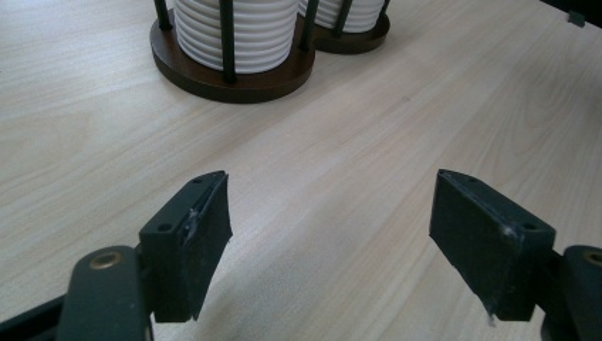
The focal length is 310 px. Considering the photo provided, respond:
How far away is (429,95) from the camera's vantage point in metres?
0.233

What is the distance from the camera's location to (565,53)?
34.4 cm

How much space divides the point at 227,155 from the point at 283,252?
5.9cm

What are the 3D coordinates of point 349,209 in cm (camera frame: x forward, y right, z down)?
(15.5, 2.4, 1.9)

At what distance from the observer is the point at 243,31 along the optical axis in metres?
0.164

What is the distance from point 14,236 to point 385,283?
150mm

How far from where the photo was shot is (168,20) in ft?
0.637

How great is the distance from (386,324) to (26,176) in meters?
0.165

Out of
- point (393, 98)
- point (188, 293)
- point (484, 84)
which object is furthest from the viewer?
point (484, 84)

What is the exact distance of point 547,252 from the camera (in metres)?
0.060

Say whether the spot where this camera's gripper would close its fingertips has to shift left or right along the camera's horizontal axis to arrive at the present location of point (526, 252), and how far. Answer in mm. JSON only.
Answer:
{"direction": "right", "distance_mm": 35}

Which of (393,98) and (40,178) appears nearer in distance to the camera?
(40,178)

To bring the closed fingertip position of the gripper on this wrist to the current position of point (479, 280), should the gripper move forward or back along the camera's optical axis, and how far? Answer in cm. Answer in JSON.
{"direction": "back", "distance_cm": 4.2}

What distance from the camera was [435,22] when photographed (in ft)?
1.048

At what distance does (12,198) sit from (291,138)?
12.8 centimetres

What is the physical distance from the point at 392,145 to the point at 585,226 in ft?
0.406

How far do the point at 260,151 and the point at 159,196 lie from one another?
5.5 centimetres

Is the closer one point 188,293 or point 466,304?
point 188,293

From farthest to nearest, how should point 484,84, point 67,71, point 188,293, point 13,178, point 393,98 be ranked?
1. point 484,84
2. point 393,98
3. point 67,71
4. point 13,178
5. point 188,293

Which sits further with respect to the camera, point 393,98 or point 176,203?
point 393,98

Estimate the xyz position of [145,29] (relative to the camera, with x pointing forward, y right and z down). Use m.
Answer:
(0.213, -0.108, -0.098)

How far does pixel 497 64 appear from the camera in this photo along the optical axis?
0.954 ft

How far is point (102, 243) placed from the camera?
0.122 metres

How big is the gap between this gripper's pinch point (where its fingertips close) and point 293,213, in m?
0.039

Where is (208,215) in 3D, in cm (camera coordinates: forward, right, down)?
(8.0, -2.4, 1.2)

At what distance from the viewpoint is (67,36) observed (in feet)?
0.628

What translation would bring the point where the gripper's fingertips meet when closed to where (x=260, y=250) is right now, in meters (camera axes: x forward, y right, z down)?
(0.020, -0.027, 0.027)
